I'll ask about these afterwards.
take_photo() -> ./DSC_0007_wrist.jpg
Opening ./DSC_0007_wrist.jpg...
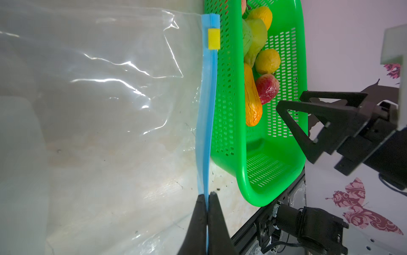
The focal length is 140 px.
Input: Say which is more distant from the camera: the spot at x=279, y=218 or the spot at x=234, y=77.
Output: spot at x=279, y=218
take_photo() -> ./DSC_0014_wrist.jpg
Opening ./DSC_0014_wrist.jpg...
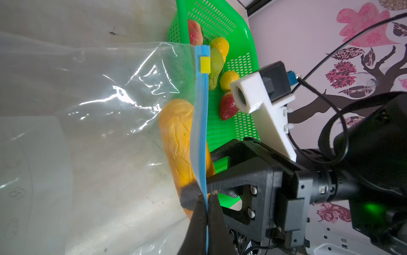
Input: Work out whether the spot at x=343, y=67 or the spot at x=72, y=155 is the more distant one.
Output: spot at x=343, y=67
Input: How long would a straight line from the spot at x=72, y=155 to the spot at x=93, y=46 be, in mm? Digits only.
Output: 144
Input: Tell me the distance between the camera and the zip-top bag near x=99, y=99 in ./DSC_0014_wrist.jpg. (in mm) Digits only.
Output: 201
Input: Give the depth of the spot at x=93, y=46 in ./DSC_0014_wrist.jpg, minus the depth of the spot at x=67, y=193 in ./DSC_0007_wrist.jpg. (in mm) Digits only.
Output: 67
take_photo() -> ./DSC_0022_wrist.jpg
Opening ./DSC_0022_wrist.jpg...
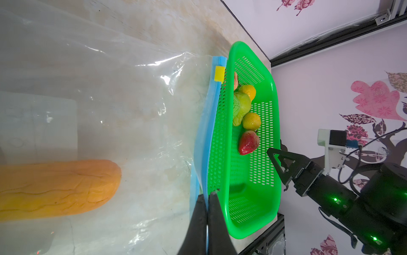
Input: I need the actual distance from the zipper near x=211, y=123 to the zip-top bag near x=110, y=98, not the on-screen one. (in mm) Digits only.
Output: 190
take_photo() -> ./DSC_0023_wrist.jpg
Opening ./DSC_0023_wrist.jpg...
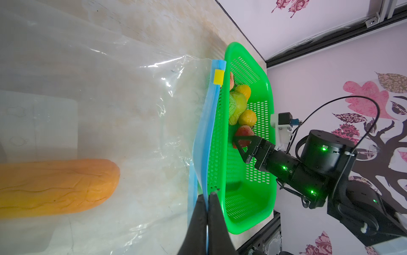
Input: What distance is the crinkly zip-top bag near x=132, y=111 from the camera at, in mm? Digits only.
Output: 235
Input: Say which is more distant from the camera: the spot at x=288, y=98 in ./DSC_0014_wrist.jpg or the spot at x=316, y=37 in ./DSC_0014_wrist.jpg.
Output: spot at x=316, y=37 in ./DSC_0014_wrist.jpg
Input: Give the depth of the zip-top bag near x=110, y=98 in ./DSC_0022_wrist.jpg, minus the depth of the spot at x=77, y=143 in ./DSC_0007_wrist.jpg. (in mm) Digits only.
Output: 66
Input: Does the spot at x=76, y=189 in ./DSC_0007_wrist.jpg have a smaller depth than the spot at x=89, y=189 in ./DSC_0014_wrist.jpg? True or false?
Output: True
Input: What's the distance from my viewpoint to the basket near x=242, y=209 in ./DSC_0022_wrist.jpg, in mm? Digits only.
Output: 334
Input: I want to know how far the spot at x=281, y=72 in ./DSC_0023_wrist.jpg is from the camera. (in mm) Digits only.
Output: 764
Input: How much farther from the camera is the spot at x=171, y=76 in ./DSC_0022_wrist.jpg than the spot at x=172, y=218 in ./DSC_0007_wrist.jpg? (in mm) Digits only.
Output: 81
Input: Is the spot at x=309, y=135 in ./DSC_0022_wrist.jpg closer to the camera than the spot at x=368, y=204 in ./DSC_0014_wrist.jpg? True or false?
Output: False
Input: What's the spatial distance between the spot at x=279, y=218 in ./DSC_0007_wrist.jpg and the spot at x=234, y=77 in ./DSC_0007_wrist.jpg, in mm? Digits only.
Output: 402
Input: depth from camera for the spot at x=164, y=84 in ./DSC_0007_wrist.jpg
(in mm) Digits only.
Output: 203
